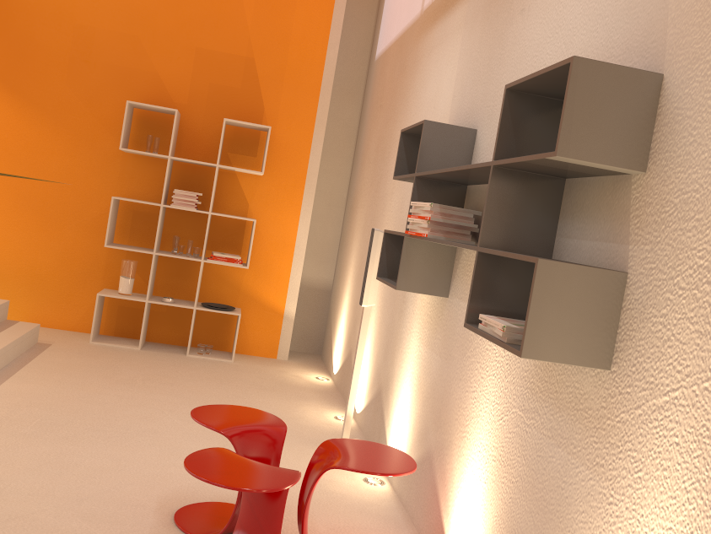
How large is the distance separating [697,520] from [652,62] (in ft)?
3.82

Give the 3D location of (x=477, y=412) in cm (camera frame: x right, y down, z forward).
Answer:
(47, 56, 290)

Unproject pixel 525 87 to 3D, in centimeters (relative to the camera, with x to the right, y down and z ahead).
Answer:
(52, -56, 231)

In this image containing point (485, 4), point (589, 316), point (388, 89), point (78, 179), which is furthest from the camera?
point (78, 179)

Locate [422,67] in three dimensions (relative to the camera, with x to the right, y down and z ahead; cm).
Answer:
(43, -127, 476)

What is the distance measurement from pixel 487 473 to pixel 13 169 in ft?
16.8

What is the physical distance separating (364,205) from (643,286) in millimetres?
4239

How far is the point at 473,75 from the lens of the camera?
11.9 ft

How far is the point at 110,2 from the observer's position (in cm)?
626

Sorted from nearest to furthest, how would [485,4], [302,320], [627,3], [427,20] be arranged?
[627,3], [485,4], [427,20], [302,320]

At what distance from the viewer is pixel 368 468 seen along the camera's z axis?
109 inches

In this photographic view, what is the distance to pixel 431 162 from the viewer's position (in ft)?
11.2

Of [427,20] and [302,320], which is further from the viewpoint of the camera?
[302,320]

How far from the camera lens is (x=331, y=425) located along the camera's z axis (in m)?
4.90

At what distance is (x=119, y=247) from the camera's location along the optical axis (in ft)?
19.9

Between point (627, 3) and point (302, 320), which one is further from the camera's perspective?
point (302, 320)

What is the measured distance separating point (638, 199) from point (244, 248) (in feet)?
16.2

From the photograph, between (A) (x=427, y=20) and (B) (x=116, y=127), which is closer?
(A) (x=427, y=20)

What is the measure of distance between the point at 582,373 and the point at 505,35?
1.71 metres

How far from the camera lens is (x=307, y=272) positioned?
723 cm

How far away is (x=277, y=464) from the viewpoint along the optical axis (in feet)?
9.91

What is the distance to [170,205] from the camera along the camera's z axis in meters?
6.09

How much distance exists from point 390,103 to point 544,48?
2.90m
